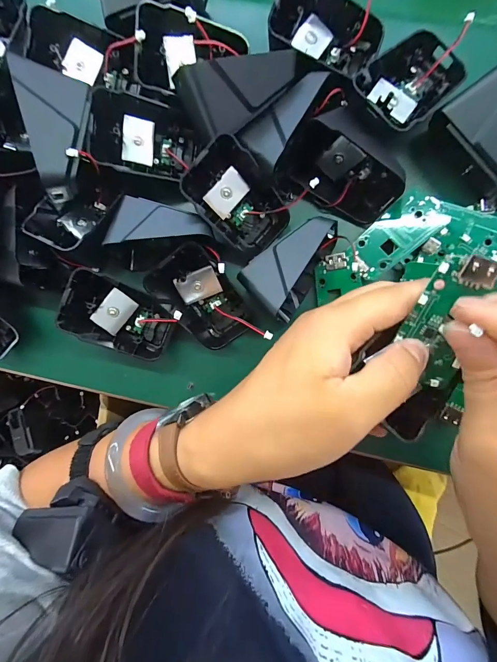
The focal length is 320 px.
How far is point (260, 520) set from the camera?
19.2 centimetres

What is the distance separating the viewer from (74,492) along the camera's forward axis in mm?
183

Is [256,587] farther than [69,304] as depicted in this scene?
No

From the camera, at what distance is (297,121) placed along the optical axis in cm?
18.2

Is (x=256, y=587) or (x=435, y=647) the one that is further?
(x=435, y=647)

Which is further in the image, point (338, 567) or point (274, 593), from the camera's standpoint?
point (338, 567)

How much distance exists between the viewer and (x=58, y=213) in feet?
0.715

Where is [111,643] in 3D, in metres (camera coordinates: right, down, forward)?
(-0.048, 0.109, 0.112)

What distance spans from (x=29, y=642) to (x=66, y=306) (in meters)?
0.157

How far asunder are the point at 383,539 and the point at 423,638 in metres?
0.061

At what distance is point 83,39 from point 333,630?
15.09 inches

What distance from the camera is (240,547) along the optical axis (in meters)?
0.170

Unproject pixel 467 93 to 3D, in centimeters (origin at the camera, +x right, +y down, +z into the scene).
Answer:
(12.5, -13.5, 18.3)

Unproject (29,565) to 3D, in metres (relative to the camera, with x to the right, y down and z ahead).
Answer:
(-0.116, 0.124, 0.171)

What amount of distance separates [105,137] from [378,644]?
0.323 metres

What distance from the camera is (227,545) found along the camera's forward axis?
16.9cm

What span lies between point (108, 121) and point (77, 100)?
2.1 centimetres

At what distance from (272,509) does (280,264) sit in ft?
0.510

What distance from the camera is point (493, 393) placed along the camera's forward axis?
12.8cm

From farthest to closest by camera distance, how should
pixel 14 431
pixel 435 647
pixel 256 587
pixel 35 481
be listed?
pixel 14 431 → pixel 35 481 → pixel 435 647 → pixel 256 587

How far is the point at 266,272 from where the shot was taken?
0.638ft

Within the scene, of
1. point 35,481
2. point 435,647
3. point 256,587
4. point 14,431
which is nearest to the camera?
point 256,587

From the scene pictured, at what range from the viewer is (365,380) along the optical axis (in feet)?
0.434
